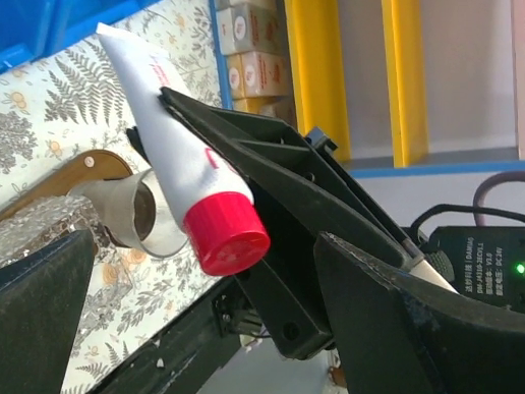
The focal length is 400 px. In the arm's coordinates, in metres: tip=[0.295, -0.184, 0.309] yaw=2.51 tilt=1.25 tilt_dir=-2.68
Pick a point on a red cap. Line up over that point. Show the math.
Red cap: at (230, 240)
Spot straight below the gripper: (204, 239)
Error right in the image ≈ -0.008 m (measured in the arm's xy plane; from this camera angle, the point appears right of the landing spot)
Error up in the image ≈ -0.001 m
Image right, in the arm's axes = (cos(yaw), sin(yaw)) = (cos(2.51), sin(2.51)) = (-0.807, 0.590)
Image up, in the arm's axes = (-sin(yaw), cos(yaw)) = (-0.590, -0.807)
Move = error right * image right + error up * image up = -0.008 * (-0.807, 0.590) + (-0.001) * (-0.590, -0.807) = (0.007, -0.004) m
Target = tip + move = (0.295, -0.184) + (0.007, -0.004) = (0.302, -0.188) m
Length of the move = sqrt(0.007^2 + (-0.004)^2) = 0.008 m
Lined up before moving (within 0.02 m)? 0.008 < 0.02, so yes
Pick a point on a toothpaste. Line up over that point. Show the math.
Toothpaste: at (210, 200)
Spot straight below the gripper: (204, 239)
Error right in the image ≈ -0.007 m
Error up in the image ≈ 0.013 m
Image right, in the arm's axes = (cos(yaw), sin(yaw)) = (cos(2.51), sin(2.51)) = (-0.807, 0.590)
Image up, in the arm's axes = (-sin(yaw), cos(yaw)) = (-0.590, -0.807)
Move = error right * image right + error up * image up = -0.007 * (-0.807, 0.590) + 0.013 * (-0.590, -0.807) = (-0.002, -0.015) m
Target = tip + move = (0.295, -0.184) + (-0.002, -0.015) = (0.293, -0.199) m
Length of the move = sqrt((-0.002)^2 + (-0.015)^2) = 0.015 m
Lined up before moving (within 0.02 m)? 0.015 < 0.02, so yes
